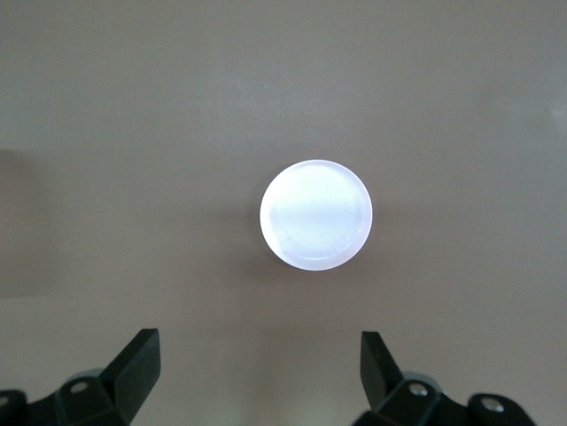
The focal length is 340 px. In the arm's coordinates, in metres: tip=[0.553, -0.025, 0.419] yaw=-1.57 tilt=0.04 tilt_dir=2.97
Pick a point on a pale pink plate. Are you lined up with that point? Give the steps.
Pale pink plate: at (316, 213)
Spot straight below the gripper: (278, 212)
Offset right in the image ≈ 0.065 m
Offset up in the image ≈ -0.003 m
Image right, in the arm's axes = (cos(yaw), sin(yaw)) = (cos(-1.57), sin(-1.57)) = (0.001, -1.000)
Image up, in the arm's axes = (-sin(yaw), cos(yaw)) = (1.000, 0.001)
Move = offset right × image right + offset up × image up = 0.065 × (0.001, -1.000) + (-0.003) × (1.000, 0.001) = (-0.003, -0.065) m
Target = tip + move = (0.553, -0.025) + (-0.003, -0.065) = (0.550, -0.090) m
Distance to move = √((-0.003)² + (-0.065)²) = 0.065 m
Lined up (within 0.02 m)? 0.065 ≥ 0.02, so no
